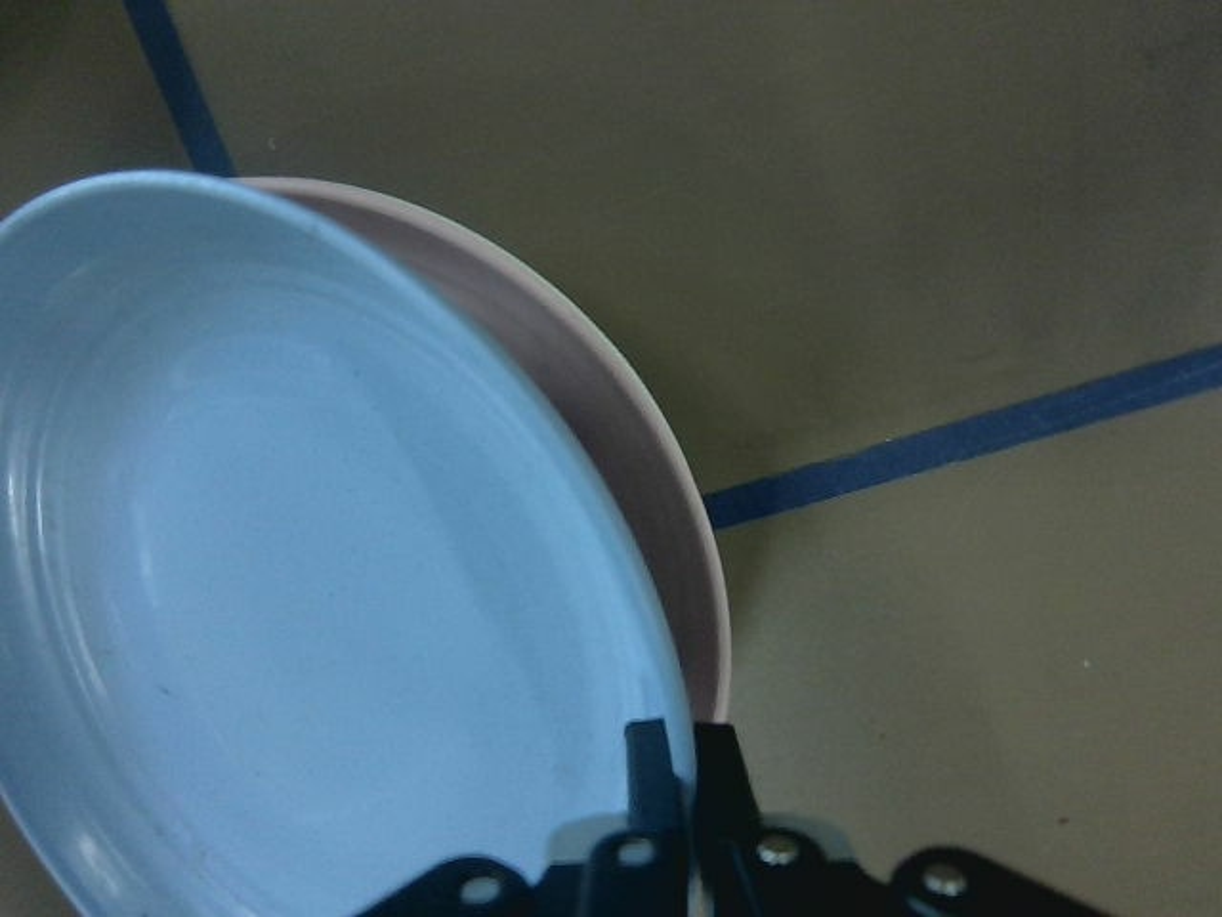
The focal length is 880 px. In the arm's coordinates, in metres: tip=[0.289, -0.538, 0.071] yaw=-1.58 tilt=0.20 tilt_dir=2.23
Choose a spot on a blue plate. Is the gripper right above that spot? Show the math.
Blue plate: at (337, 640)
Where the gripper would land: (704, 635)
Error right in the picture ≈ -0.089 m
Error up in the picture ≈ 0.003 m
Picture right, in the arm's axes = (cos(yaw), sin(yaw)) = (cos(-1.58), sin(-1.58)) = (-0.009, -1.000)
Picture up, in the arm's axes = (-sin(yaw), cos(yaw)) = (1.000, -0.009)
Move = error right × picture right + error up × picture up = -0.089 × (-0.009, -1.000) + 0.003 × (1.000, -0.009) = (0.004, 0.089) m
Target = tip + move = (0.289, -0.538) + (0.004, 0.089) = (0.293, -0.449) m
Distance to move = √(0.004² + 0.089²) = 0.089 m
Lined up (within 0.02 m)? 0.089 ≥ 0.02, so no
